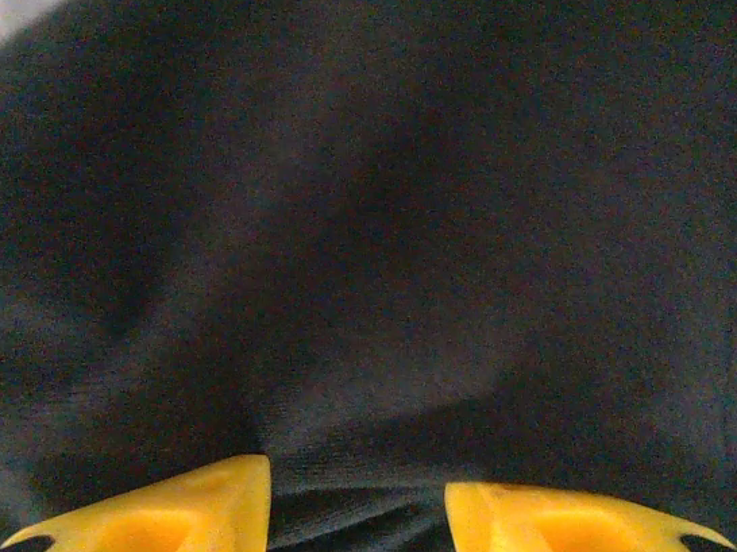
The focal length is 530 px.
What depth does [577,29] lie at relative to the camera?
75 mm

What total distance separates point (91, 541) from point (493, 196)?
0.239 feet

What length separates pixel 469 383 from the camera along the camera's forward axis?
9.1 centimetres

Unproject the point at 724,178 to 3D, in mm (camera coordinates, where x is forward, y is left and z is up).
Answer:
(83, -56, 15)

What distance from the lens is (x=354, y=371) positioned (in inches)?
3.62

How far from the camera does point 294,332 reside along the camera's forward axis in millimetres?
92

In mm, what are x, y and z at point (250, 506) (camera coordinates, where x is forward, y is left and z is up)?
(78, 18, -35)

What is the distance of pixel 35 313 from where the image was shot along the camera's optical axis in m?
0.090

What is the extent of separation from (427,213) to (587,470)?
0.174ft

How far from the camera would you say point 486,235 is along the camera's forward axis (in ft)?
0.279

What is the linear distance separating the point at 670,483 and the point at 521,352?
0.118ft

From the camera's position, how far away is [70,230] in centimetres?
9.0

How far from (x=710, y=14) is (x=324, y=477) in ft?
0.309

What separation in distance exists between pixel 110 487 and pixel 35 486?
1.4cm

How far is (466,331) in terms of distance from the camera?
0.088 metres

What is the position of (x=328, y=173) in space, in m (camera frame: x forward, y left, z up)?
(0.087, 0.007, 0.017)

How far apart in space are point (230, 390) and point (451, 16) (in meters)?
0.071

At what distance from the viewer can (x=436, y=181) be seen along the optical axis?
8.5 centimetres
